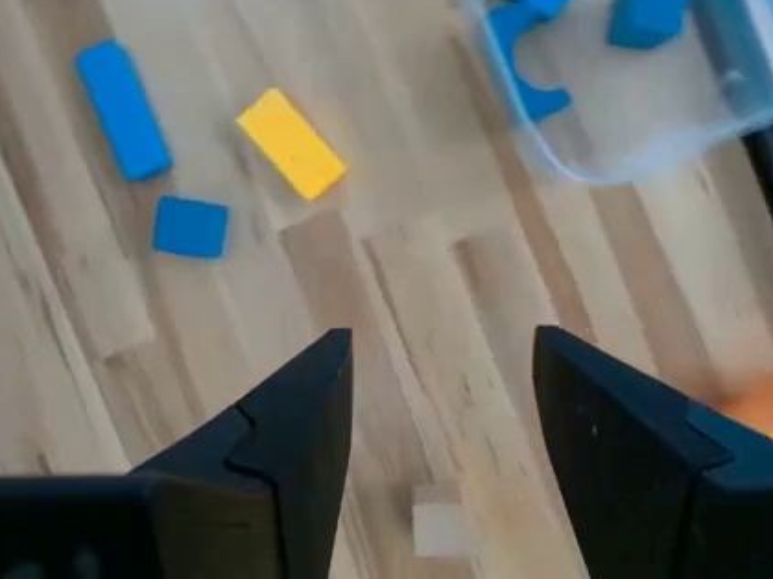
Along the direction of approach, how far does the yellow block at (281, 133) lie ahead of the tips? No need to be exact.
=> 0.24 metres ahead.
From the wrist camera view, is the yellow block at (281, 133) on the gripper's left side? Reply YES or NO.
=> YES
